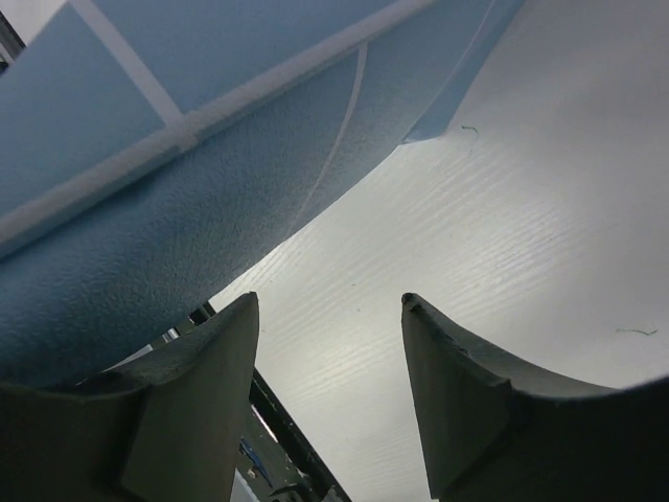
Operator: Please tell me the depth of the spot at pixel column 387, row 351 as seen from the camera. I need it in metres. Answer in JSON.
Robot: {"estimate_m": 0.306}
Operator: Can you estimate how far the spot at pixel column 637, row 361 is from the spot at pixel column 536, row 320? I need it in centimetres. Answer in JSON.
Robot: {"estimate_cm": 5.1}
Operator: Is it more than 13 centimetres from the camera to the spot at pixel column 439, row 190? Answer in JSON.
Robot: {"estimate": true}
